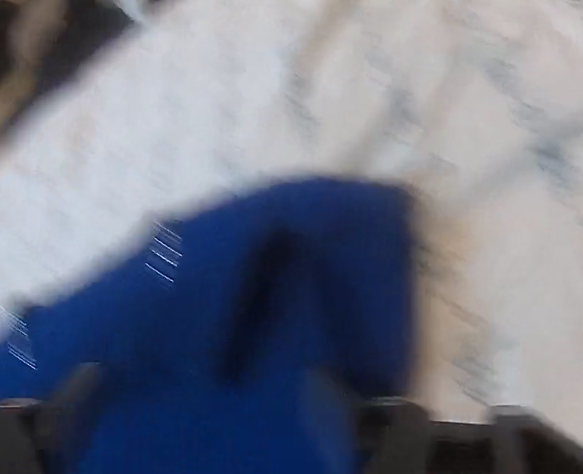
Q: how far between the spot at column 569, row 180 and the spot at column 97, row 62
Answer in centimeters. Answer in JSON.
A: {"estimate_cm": 74.2}
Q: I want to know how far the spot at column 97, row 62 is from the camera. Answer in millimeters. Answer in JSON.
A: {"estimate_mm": 791}
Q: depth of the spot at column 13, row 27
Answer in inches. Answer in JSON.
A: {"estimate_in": 40.5}
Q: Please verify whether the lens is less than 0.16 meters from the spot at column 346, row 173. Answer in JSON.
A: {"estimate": false}
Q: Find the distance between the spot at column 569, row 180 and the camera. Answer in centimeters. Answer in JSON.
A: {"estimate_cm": 23.0}
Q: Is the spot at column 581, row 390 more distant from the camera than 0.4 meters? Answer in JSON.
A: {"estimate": false}
